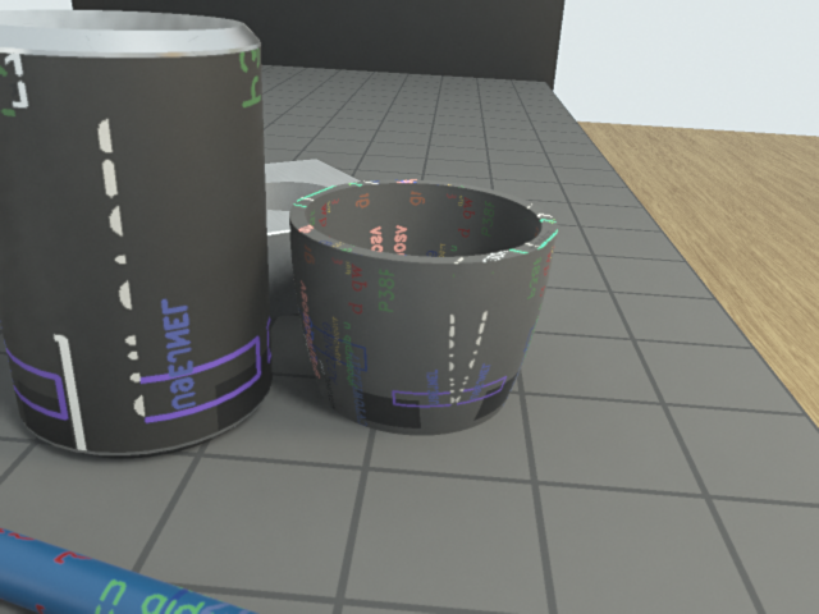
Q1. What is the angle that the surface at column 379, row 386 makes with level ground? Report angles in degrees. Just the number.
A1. 79

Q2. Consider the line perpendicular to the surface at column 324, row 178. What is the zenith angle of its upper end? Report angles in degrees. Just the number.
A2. 1

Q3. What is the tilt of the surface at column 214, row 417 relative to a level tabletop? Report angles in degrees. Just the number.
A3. 90

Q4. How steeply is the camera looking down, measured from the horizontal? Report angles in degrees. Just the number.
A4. 25

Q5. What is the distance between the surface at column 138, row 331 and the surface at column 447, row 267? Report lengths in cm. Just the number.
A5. 8

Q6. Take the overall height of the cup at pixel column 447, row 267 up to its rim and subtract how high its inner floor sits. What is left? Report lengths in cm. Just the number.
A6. 6

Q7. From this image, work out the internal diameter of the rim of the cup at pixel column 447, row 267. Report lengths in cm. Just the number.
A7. 7

